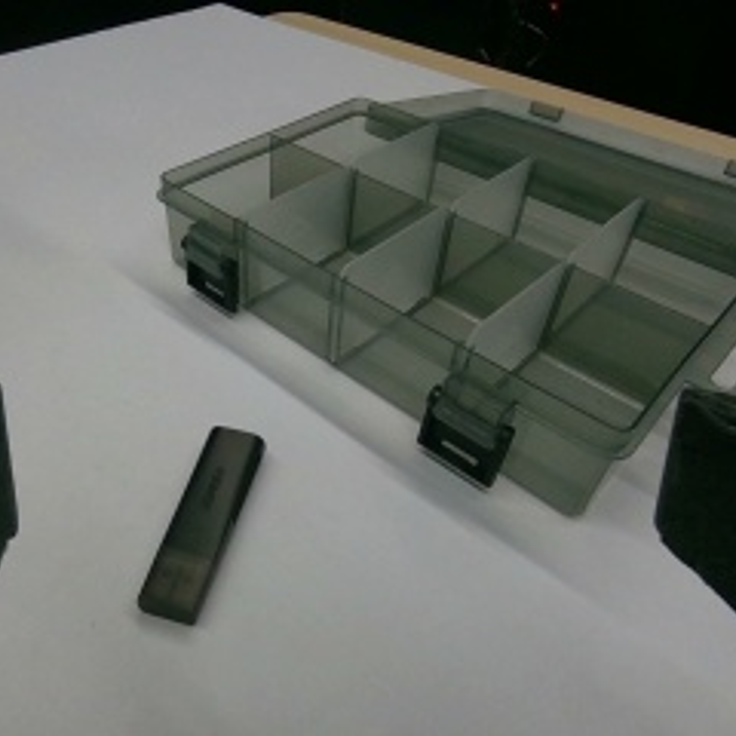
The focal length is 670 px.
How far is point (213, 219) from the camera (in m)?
0.250
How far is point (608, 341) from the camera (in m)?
0.231
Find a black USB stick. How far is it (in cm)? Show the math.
Pixel: (194, 541)
Opposite edges: (163, 618), (239, 431)
Span in pixels = √((239 − 163)² + (618 − 431)²) = 202 px
True span ≈ 6.0 cm
Depth = focal length × true span ÷ span in pixels = 670 × 6.0 ÷ 202 = 19.9 cm
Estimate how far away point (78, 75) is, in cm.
46.7
